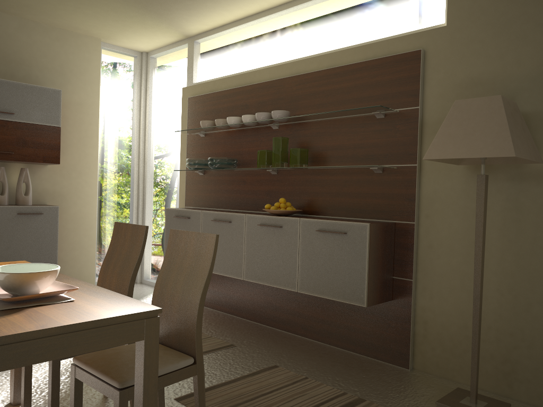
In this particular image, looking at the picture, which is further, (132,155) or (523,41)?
(132,155)

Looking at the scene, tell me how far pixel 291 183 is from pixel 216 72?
1.78 meters

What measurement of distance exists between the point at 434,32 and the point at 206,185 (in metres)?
2.69

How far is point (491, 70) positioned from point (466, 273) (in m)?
1.31

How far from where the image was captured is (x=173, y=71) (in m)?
5.69

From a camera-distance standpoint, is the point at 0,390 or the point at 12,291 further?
the point at 0,390

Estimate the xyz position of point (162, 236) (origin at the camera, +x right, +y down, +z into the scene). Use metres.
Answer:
(-1.35, 0.41, 5.83)

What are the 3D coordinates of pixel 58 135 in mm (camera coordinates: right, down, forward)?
(-2238, -716, 4943)

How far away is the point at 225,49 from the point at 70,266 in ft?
9.90

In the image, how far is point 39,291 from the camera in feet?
5.75

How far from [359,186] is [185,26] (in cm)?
280

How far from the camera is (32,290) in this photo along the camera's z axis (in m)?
1.71

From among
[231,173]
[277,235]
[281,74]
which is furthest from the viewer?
[231,173]

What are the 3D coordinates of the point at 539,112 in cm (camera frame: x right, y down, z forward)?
(159, -54, 279)

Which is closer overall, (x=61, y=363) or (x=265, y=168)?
(x=61, y=363)

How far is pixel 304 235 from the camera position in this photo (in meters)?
3.56

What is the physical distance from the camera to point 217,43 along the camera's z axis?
511 cm

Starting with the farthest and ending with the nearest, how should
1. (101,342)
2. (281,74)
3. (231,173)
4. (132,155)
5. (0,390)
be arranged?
(132,155) → (231,173) → (281,74) → (0,390) → (101,342)

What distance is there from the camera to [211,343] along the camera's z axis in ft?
12.4

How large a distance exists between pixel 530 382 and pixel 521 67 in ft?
6.24

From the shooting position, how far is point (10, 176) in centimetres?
494

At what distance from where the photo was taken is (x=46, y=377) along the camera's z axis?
9.82 feet

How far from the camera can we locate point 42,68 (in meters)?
5.13
